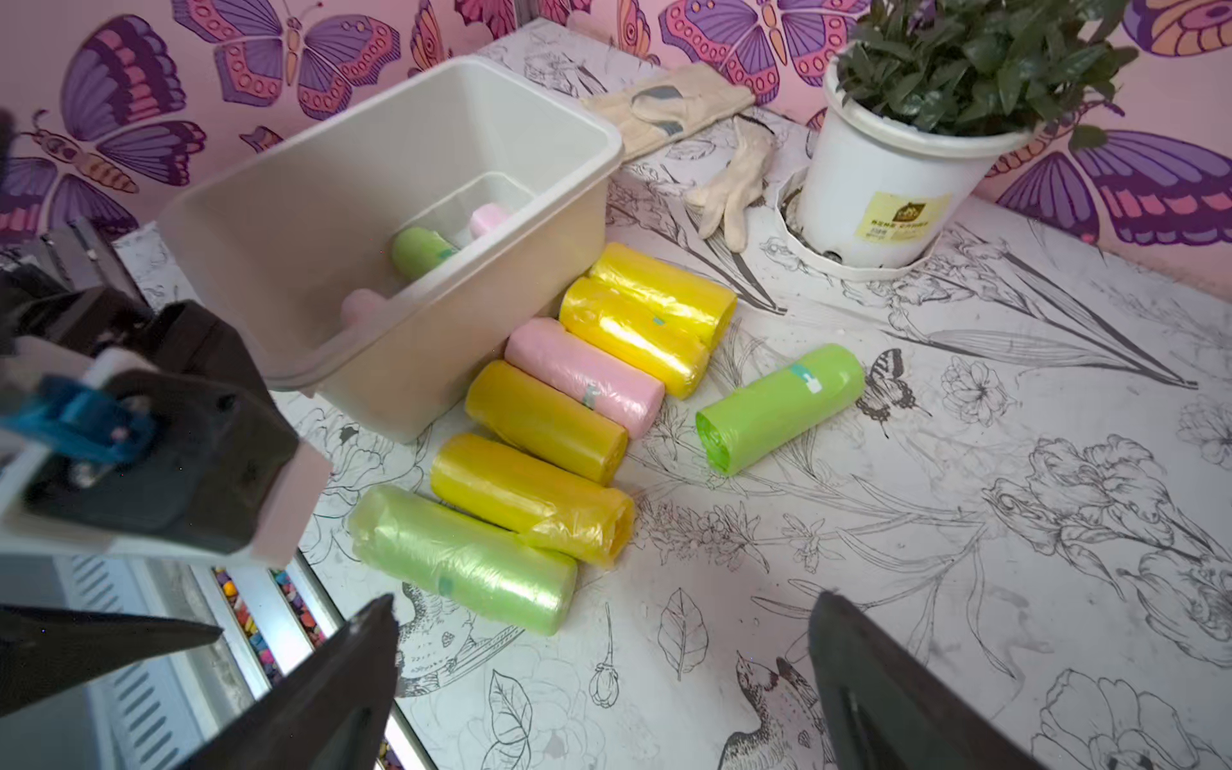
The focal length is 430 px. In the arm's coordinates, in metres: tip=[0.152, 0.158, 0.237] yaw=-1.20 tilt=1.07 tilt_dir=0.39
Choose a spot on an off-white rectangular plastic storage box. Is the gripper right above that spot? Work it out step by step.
Off-white rectangular plastic storage box: at (413, 359)
Where the gripper would land: (622, 674)
Gap right in the image ≈ -0.139 m
Gap up in the image ≈ 0.164 m
Image right, in the arm's axes = (cos(yaw), sin(yaw)) = (cos(-1.20), sin(-1.20)) = (0.362, -0.932)
Image up, in the arm's axes = (-sin(yaw), cos(yaw)) = (0.932, 0.362)
Move = gap right · image right + gap up · image up = -0.139 · (0.362, -0.932) + 0.164 · (0.932, 0.362) = (0.103, 0.189) m
Goal = tip + move = (0.152, 0.158) + (0.103, 0.189) = (0.255, 0.347) m
Distance to move = √(0.103² + 0.189²) = 0.215 m
Lined up (within 0.02 m)? 0.215 ≥ 0.02, so no
